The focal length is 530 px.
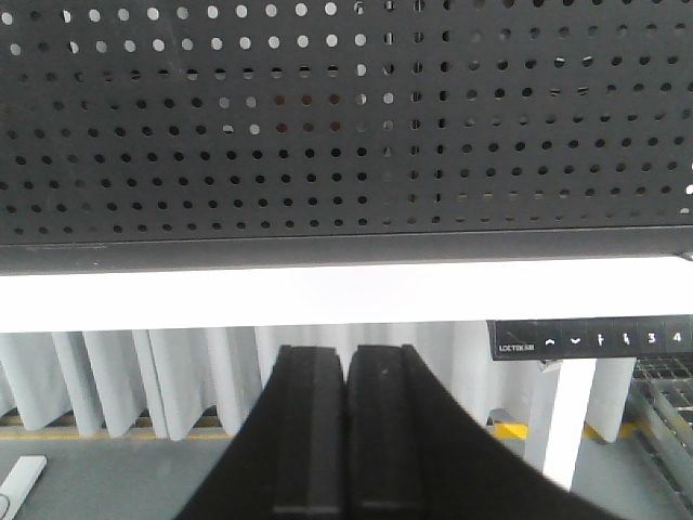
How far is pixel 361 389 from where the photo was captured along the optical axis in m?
0.09

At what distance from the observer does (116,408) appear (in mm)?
1296

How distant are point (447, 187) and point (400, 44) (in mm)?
91

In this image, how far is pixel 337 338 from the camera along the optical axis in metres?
1.21

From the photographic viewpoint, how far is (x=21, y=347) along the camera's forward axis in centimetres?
125.9

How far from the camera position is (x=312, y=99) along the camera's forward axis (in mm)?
311

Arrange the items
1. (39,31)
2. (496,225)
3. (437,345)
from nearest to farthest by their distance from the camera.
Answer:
(39,31) < (496,225) < (437,345)

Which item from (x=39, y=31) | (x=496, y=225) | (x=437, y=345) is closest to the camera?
(x=39, y=31)

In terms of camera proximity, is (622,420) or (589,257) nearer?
(589,257)

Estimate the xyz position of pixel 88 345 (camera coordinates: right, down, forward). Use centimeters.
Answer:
(-57.3, 22.6, 120.3)

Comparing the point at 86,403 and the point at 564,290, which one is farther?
the point at 86,403

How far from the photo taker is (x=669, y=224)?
35.3 centimetres

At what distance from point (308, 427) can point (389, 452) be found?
1.3 centimetres

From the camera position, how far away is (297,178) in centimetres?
33.4

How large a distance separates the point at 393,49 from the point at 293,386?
246 mm

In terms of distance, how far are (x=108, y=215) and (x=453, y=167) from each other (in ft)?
0.72

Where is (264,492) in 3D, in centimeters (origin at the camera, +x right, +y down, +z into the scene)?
(-1.0, 3.1, 6.8)

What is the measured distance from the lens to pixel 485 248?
35.9cm

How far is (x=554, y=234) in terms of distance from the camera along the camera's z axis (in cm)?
35.4

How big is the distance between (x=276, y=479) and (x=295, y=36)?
269mm

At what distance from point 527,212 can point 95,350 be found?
1.13 m

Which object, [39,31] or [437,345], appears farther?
[437,345]

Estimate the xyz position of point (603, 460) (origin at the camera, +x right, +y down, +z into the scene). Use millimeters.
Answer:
(591, 501, 1249)
